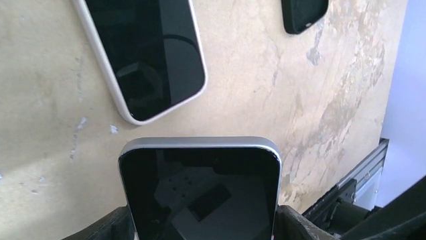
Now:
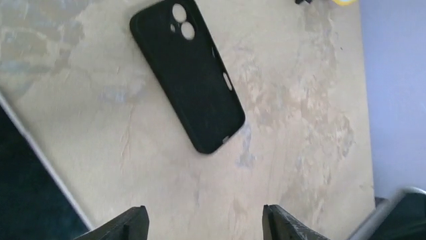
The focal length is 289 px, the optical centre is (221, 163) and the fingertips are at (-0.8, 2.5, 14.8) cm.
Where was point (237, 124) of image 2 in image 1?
[317, 13]
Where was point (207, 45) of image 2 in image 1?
out of view
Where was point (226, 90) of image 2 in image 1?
out of view
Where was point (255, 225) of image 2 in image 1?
[305, 125]
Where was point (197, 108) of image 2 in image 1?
out of view
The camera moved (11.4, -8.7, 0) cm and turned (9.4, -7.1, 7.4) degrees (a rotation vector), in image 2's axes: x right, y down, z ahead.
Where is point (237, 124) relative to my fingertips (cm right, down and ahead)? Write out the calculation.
Same point in image 1: (317, 13)
Lens distortion: small
With the camera's turn undone = (317, 13) rotated by (-9.4, 7.1, -7.4) degrees = (333, 51)
Disparity in x = 333 - 237 = 96 px
Pixels from centre = 333 - 221 = 112 px
Depth = (focal length · move right - pixels from centre · move ahead) / disparity = (289 · 11.4 - 112 · 0) / 96 = (3294.6 - 0) / 96 = 3294.6 / 96 = 34.3 cm
Right of the camera = (x - centre x) · depth / focal length = (237 - 221) · 34.3 / 289 = 1.9 cm
Down from the camera = (y - centre y) · depth / focal length = (124 - 163) · 34.3 / 289 = -4.6 cm
From the fingertips = (right, down, depth) - fingertips = (1.9, -4.6, 34.3) - (-0.8, 2.5, 14.8) = (2.7, -7.1, 19.5) cm
Between the fingers? no
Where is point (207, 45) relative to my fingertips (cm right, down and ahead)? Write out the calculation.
Same point in image 1: out of view, so can't triangulate
Depth ≈ 30.1 cm
Right of the camera = (x - centre x) · depth / focal length = (207 - 221) · 30.1 / 289 = -1.5 cm
Down from the camera = (y - centre y) · depth / focal length = (45 - 163) · 30.1 / 289 = -12.3 cm
From the fingertips = (right, down, depth) - fingertips = (-1.5, -12.3, 30.1) - (-0.8, 2.5, 14.8) = (-0.7, -14.8, 15.3) cm
Between the fingers? no
